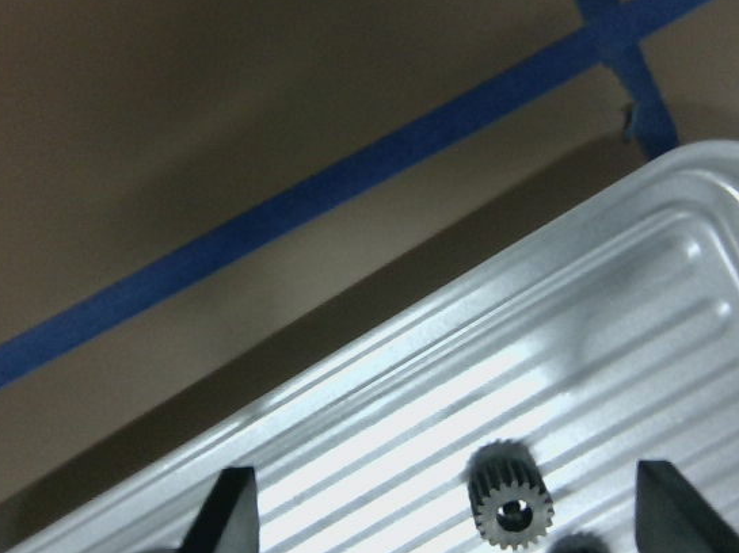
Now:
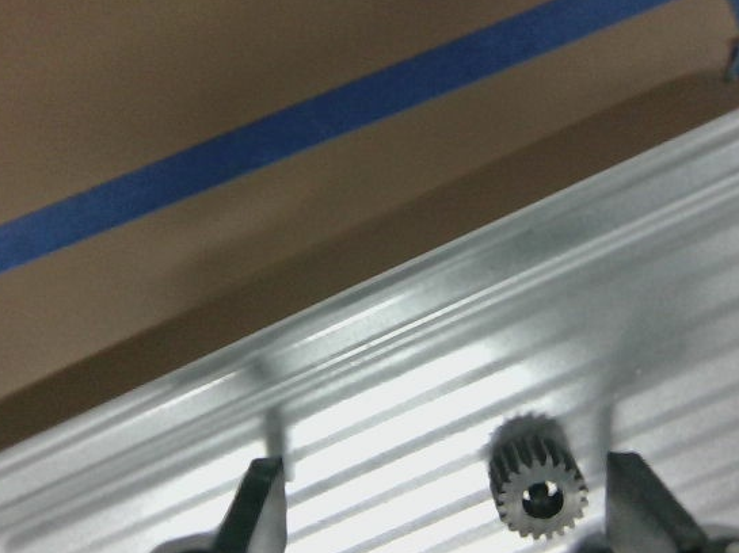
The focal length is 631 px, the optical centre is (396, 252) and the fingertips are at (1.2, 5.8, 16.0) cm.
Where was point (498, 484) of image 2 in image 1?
[474, 506]
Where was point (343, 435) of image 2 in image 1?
[334, 479]
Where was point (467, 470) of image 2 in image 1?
[448, 495]
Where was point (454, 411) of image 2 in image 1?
[429, 447]
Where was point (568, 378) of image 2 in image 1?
[525, 407]
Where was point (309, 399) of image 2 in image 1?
[300, 451]
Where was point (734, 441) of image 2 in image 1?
[676, 444]
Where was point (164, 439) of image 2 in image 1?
[181, 500]
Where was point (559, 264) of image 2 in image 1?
[503, 312]
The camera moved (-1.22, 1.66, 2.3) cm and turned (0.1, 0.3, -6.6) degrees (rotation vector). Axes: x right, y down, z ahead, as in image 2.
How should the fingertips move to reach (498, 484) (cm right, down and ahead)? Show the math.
Match in image 1: (474, 506)
Lens distortion: small
Without the rotation = (474, 506) rotated by (-0.1, -0.3, 6.6) degrees = (441, 514)
Shift in x = 441 - 498 = -57 px
Pixels from centre = 441 - 396 = 45 px
Depth = (focal length * move right - pixels from centre * move ahead) / shift = (631 * (-1.22) - 45 * 2.3) / (-57) = (-769.82 - 103.5) / (-57) = -873.32 / (-57) = 15.3 cm
Right of the camera = (x - centre x) * depth / focal length = (498 - 396) * 15.3 / 631 = 2.5 cm
Down from the camera = (y - centre y) * depth / focal length = (484 - 252) * 15.3 / 631 = 5.6 cm
Offset = (right, down, depth) - fingertips = (2.5, 5.6, 15.3) - (1.2, 5.8, 16.0) = (1.3, -0.2, -0.7) cm
If I closed now, would that point be between the fingertips? yes
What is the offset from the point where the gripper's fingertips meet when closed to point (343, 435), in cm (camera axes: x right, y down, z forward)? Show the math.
Match in image 1: (334, 479)
Lens distortion: small
Without the rotation = (334, 479) rotated by (-0.1, -0.3, 6.6) degrees = (305, 472)
Shift in x = 305 - 343 = -38 px
Pixels from centre = 305 - 396 = -91 px
Depth = (focal length * move right - pixels from centre * move ahead) / shift = (631 * (-1.22) - (-91) * 2.3) / (-38) = (-769.82 - (-209.3)) / (-38) = -560.52 / (-38) = 14.8 cm
Right of the camera = (x - centre x) * depth / focal length = (343 - 396) * 14.8 / 631 = -1.2 cm
Down from the camera = (y - centre y) * depth / focal length = (435 - 252) * 14.8 / 631 = 4.3 cm
Offset = (right, down, depth) - fingertips = (-1.2, 4.3, 14.8) - (1.2, 5.8, 16.0) = (-2.4, -1.5, -1.2) cm
If I closed now, would that point be between the fingertips? maybe
